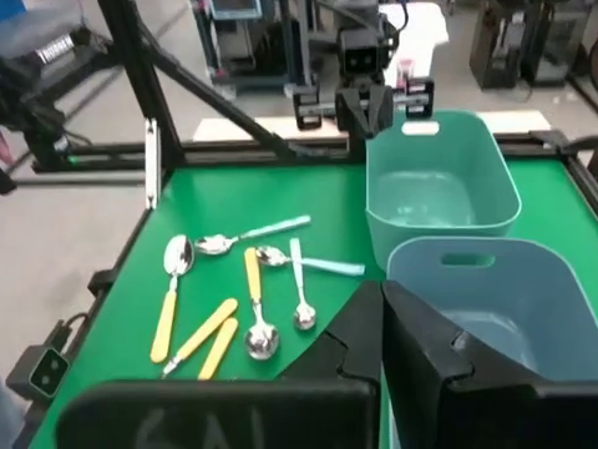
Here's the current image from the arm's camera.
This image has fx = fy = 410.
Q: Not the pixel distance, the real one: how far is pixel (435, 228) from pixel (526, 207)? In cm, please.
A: 27cm
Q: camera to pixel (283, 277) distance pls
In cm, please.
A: 56cm
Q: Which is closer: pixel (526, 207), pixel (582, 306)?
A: pixel (582, 306)
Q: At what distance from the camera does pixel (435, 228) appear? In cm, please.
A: 44cm
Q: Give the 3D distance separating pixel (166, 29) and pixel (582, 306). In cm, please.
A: 415cm
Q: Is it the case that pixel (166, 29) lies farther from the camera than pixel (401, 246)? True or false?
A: true
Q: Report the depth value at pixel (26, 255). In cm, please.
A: 188cm
